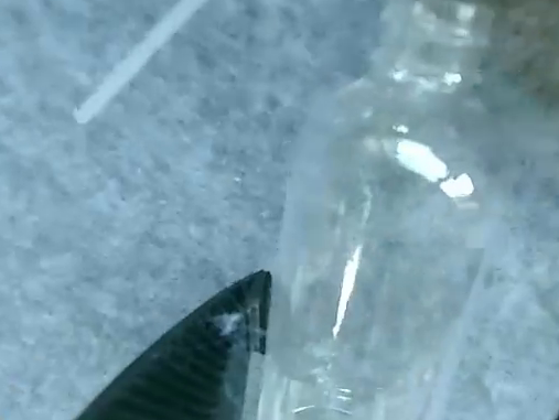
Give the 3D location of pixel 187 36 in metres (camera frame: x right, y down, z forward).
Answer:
(-0.020, -0.038, 0.110)

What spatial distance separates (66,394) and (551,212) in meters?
0.141

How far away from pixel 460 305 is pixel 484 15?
0.070 metres

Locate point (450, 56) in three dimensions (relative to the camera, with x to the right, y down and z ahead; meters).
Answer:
(0.037, -0.033, 0.104)

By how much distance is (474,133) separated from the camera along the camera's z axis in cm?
11.0

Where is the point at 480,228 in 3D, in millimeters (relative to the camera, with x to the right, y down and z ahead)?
(49, 5, 117)

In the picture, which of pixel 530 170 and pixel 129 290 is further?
pixel 129 290

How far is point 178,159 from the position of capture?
12.1 centimetres

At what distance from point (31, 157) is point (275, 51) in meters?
0.065

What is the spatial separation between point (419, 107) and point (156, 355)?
0.075 m

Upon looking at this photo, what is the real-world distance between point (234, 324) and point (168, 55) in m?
0.061

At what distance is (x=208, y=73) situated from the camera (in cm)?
11.2

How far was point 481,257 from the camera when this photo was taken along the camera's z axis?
0.393ft

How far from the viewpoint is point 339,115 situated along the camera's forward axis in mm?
112

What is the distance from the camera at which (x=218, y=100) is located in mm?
114

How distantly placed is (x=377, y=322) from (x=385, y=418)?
0.031 meters

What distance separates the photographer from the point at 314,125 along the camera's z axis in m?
0.113

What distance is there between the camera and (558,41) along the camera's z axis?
10.1 centimetres

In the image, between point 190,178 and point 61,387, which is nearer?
point 190,178

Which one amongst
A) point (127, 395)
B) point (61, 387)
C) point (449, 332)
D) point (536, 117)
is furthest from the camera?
point (61, 387)

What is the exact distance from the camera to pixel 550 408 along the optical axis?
5.25 inches

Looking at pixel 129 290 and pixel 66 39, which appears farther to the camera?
pixel 129 290

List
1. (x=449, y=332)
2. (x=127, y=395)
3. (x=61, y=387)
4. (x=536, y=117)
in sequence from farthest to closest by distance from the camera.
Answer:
(x=61, y=387)
(x=449, y=332)
(x=536, y=117)
(x=127, y=395)
